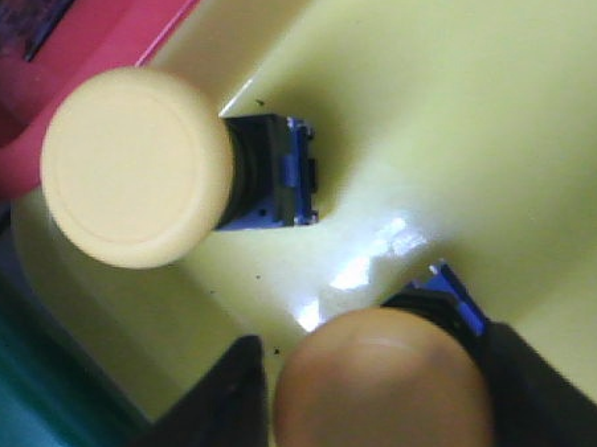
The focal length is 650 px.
What's the approach-axis offset to the yellow tray at (581, 101) from the fingertips? (Unit: m) Just the number.
0.085
distance left right from fingers to the yellow tray at (581, 101)? (Unit: m) Just the number. Count left as positive.
-0.057
How far would the fingers have to move in a straight line to touch the yellow-capped button at (383, 419)? (Unit: m) Just the number.
0.014
